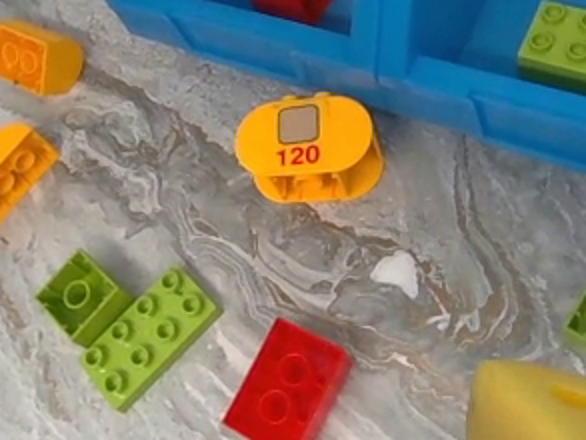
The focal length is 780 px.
**If the green brick at x=173, y=313 were pushed toward the left edge of the photo, would it get horizontally farther from the orange lego at x=17, y=157?**
No.

**If the orange lego at x=17, y=157 and the green brick at x=173, y=313 swapped places, which way would the orange lego at x=17, y=157 have to move across the image, left or right?**
Right.

